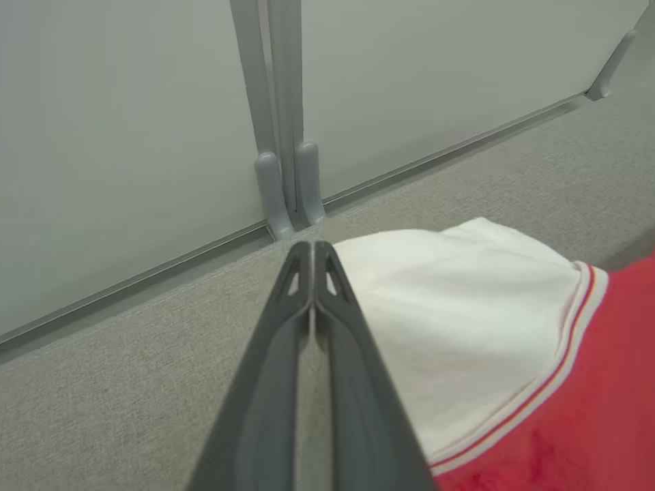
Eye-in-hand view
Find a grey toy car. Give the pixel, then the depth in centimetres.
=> Not in this picture
Is the pale wall panel at column 36, row 136 out past 65cm from the camera?
=> No
